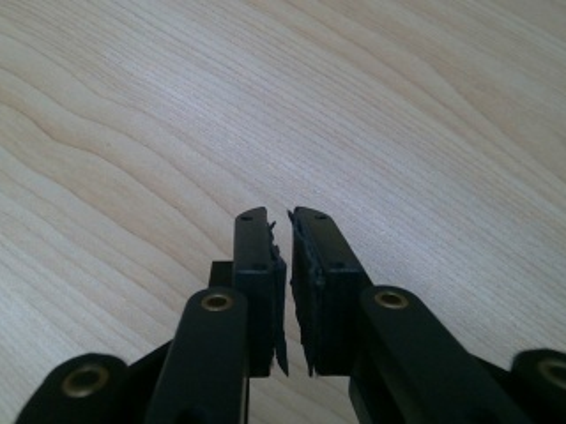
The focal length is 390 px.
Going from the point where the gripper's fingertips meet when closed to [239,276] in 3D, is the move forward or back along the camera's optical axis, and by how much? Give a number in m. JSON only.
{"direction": "back", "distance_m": 0.038}

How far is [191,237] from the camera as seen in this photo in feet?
0.48

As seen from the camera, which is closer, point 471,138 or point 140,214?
point 140,214

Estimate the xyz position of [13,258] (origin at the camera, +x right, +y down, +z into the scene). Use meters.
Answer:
(-0.105, 0.018, 0.140)

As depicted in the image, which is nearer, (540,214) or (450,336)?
(450,336)

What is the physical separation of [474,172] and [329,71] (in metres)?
0.07

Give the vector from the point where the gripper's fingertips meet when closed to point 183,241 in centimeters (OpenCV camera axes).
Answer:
(-3.7, 0.5, 3.4)

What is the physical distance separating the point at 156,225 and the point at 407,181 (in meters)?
0.10

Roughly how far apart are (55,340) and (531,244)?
0.18m

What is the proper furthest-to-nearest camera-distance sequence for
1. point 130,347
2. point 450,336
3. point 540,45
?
point 540,45 → point 130,347 → point 450,336

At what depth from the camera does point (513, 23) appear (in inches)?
7.44

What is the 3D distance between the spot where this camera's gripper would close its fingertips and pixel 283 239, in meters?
0.03

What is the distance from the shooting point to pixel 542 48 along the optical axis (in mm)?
186

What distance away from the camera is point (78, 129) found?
0.16 meters

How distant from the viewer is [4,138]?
0.15m

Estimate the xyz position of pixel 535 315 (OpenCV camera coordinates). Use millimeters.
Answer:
(92, 38, 149)

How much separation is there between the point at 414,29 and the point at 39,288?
197 millimetres

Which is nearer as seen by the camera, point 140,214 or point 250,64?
point 140,214

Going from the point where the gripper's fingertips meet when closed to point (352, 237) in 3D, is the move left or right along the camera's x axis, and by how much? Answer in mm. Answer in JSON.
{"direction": "right", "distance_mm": 29}

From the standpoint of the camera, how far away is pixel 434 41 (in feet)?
0.60

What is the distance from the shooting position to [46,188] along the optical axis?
149 millimetres

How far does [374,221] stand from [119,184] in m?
0.10

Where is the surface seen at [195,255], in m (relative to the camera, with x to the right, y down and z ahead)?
(-0.034, 0.017, 0.146)

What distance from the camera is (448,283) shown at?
0.15 meters

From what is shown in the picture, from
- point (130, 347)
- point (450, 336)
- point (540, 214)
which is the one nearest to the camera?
point (450, 336)

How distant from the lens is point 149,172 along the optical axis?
0.15 metres

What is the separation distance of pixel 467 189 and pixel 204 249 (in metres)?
0.11
